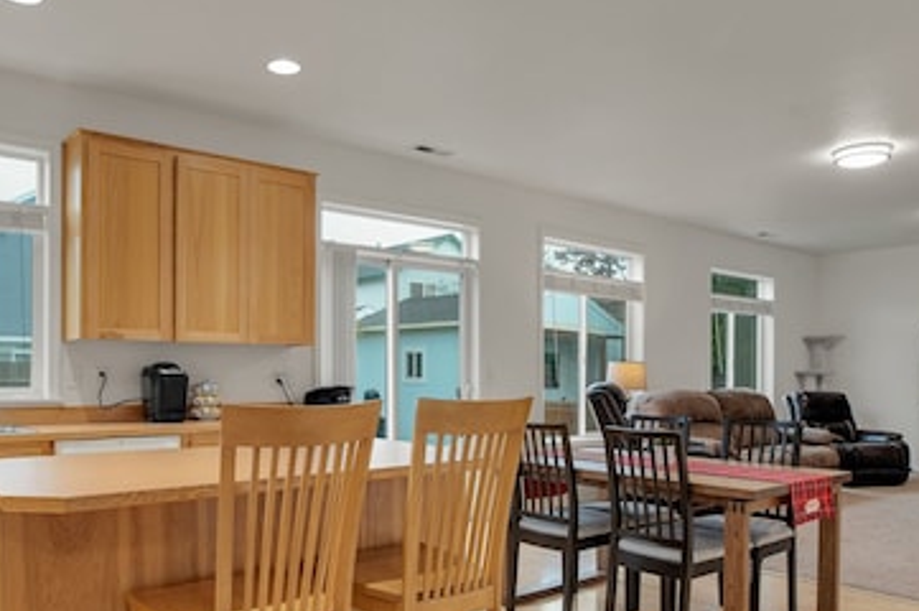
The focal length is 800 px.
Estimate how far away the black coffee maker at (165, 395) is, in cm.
439.1
